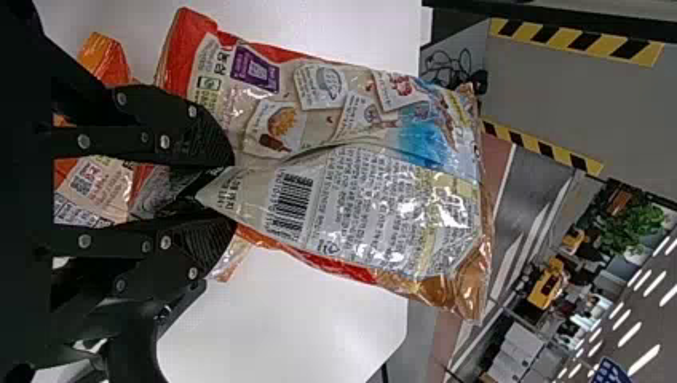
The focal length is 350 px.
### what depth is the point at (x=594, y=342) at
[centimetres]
695.7 cm or so.

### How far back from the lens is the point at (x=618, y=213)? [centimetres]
I'd say 783.7 cm.

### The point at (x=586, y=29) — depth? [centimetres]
Its depth is about 102.8 cm.

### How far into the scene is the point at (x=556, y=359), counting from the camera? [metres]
About 6.907 m from the camera.

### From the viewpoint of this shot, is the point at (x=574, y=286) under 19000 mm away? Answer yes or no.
yes

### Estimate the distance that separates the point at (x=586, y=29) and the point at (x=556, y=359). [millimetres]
Around 7897 mm, point to point.

